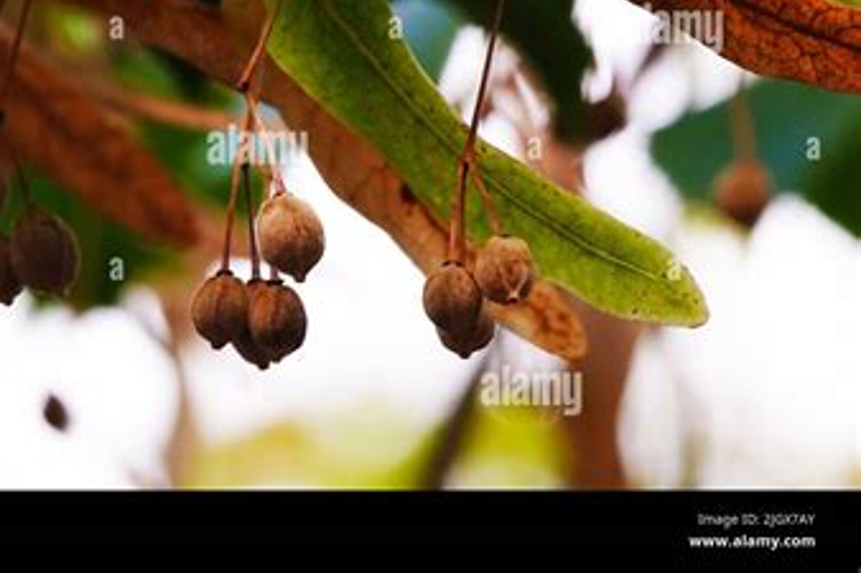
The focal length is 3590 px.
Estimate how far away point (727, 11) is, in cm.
33.3
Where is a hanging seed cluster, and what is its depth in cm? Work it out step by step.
Position in the image: (261, 296)
Endpoints: (235, 347), (304, 202)
Apparent size = √((304 − 235)² + (347 − 202)²) = 161 px
True size ≈ 1.5 cm
Depth = focal length × true size ÷ apparent size = 3590 × 1.5 ÷ 161 = 33.4 cm
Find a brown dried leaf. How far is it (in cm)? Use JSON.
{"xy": [36, 82], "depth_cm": 42.1}
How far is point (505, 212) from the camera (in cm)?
34.6
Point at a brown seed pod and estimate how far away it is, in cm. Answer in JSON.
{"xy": [44, 253], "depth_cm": 35.7}
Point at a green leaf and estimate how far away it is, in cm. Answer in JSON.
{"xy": [526, 11], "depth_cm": 42.6}
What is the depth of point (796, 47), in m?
0.330
